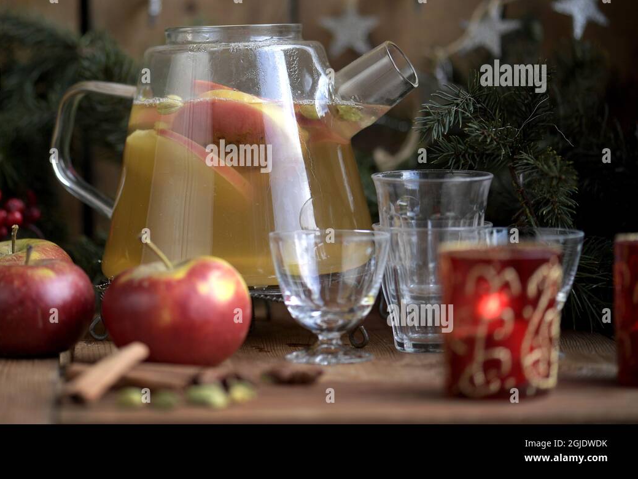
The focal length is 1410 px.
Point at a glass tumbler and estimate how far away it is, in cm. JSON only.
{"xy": [330, 285], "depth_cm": 81.5}
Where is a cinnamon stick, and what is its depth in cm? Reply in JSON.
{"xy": [105, 372], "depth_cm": 72.9}
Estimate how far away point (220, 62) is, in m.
0.878
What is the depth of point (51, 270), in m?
0.837
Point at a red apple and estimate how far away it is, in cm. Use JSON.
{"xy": [180, 309], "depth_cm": 78.0}
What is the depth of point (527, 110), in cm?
89.2
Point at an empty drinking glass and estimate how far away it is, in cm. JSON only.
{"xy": [423, 281], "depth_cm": 83.8}
